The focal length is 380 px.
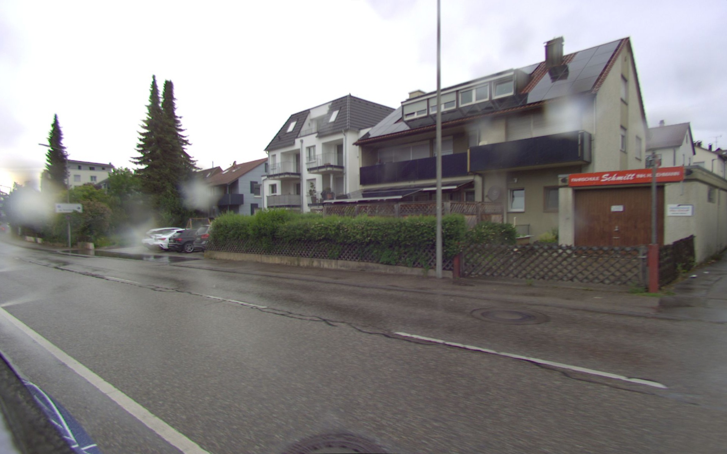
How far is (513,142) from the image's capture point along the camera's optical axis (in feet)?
57.7

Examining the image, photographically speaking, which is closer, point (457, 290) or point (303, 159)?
point (457, 290)

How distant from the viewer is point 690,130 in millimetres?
44950

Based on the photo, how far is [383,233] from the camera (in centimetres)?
1167

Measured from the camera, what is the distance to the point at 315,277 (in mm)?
11490

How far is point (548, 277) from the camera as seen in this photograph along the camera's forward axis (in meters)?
8.90

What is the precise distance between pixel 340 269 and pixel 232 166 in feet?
143

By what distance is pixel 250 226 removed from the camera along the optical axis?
1584 centimetres

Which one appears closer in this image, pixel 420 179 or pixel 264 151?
pixel 420 179

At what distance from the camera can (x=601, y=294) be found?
7.89 metres

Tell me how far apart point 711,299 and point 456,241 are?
515cm

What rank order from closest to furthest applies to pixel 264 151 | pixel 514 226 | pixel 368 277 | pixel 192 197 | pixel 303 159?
pixel 368 277, pixel 514 226, pixel 303 159, pixel 264 151, pixel 192 197

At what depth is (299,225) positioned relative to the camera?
46.2 ft

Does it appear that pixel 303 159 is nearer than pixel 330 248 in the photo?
No

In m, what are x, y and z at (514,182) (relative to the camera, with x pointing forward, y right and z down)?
(18.92, 7.81, -2.11)

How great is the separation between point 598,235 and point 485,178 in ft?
25.8

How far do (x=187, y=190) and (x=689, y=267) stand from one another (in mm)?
47724

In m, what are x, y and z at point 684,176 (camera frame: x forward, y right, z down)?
(10.75, 9.30, -1.35)

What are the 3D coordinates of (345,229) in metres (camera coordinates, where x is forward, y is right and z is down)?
(12.65, -0.43, 0.12)

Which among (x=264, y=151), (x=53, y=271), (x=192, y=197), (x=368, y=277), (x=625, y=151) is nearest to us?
(x=368, y=277)

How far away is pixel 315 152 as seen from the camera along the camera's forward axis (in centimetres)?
3246

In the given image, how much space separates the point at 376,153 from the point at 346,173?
3.37m

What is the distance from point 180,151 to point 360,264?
36.5 meters
